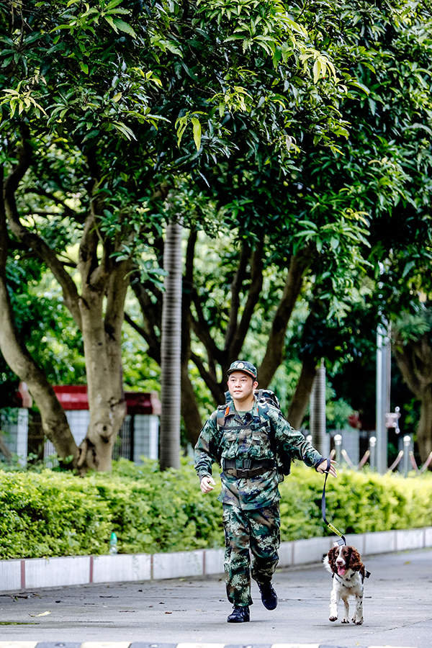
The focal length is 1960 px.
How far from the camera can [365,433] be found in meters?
73.3

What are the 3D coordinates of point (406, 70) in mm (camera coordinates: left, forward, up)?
(-2084, 21484, 2778)

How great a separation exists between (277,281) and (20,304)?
25.2 ft

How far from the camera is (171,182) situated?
70.8 feet

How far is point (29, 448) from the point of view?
39.6 m

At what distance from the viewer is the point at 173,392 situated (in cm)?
2487

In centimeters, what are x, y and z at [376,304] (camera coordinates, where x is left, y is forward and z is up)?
(-245, 2984, 30)

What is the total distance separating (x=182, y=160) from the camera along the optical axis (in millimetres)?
17125

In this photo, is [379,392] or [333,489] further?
[379,392]

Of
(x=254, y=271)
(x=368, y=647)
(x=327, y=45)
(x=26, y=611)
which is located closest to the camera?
(x=368, y=647)

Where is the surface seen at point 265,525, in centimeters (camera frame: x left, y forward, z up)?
(-34, 1345, -138)

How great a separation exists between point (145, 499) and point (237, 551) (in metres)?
8.90

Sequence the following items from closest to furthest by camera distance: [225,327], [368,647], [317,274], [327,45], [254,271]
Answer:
[368,647]
[327,45]
[317,274]
[254,271]
[225,327]

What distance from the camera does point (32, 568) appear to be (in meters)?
18.7

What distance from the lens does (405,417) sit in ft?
229

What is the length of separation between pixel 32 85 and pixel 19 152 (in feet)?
23.2

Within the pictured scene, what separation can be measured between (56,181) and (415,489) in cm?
1242

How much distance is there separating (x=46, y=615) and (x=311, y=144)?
7.82 m

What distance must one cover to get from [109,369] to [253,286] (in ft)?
18.9

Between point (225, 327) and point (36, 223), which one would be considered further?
point (225, 327)

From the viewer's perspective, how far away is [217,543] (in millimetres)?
24047

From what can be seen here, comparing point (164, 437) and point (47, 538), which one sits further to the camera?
point (164, 437)

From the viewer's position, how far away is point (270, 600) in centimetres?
1374
